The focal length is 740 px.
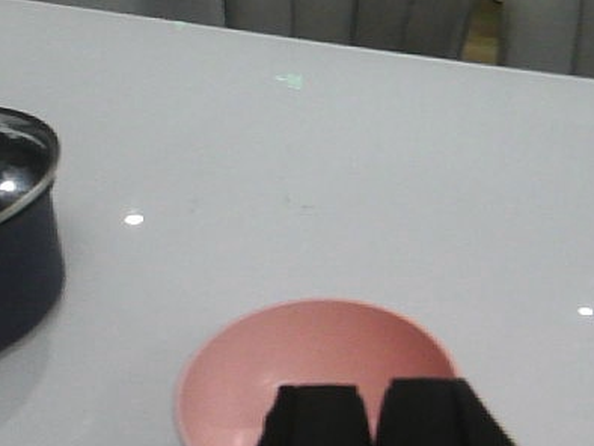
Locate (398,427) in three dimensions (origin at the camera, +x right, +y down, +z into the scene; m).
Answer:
(0.014, 0.028, 0.099)

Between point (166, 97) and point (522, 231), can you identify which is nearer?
point (522, 231)

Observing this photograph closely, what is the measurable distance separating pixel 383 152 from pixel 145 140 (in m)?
0.23

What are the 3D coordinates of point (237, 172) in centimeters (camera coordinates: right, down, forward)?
(-5.2, -4.5, 66.2)

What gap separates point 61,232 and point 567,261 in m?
0.38

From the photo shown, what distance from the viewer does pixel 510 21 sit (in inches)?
46.31

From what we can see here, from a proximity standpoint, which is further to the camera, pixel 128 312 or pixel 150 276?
pixel 150 276

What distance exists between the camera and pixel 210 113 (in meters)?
0.77

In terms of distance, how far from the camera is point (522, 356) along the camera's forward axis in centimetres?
45.0

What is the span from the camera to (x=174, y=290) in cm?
51.5

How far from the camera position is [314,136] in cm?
72.4

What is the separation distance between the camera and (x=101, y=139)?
2.370 ft

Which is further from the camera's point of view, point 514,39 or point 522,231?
point 514,39

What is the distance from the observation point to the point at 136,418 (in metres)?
0.42

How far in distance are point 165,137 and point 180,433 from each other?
0.44 metres

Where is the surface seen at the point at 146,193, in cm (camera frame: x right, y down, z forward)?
(-12.4, -2.4, 63.1)

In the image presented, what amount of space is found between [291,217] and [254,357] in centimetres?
21.0

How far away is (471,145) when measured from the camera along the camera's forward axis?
70.5 centimetres

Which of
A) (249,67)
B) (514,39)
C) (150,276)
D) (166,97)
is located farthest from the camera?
(514,39)

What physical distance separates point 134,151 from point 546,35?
77.9cm

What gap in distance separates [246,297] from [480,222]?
0.20 metres

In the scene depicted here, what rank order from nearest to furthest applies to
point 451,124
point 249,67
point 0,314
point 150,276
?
point 0,314, point 150,276, point 451,124, point 249,67

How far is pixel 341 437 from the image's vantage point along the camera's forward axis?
96mm
